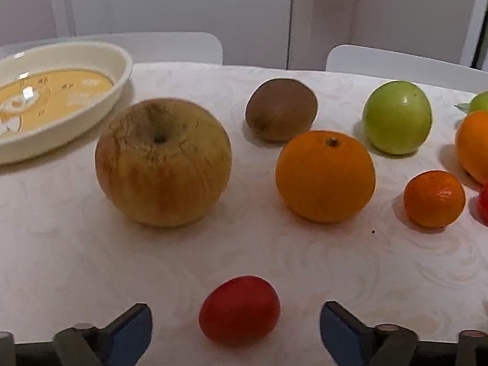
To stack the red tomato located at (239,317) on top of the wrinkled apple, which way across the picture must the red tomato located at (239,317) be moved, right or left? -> Left.
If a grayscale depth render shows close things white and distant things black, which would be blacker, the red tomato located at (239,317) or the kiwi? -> The kiwi.
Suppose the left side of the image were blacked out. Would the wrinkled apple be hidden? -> Yes.
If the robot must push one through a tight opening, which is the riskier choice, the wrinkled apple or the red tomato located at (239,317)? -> The wrinkled apple.
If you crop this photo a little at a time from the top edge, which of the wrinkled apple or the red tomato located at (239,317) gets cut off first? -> The wrinkled apple.
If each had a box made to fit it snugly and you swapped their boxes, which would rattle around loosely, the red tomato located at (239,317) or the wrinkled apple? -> The red tomato.
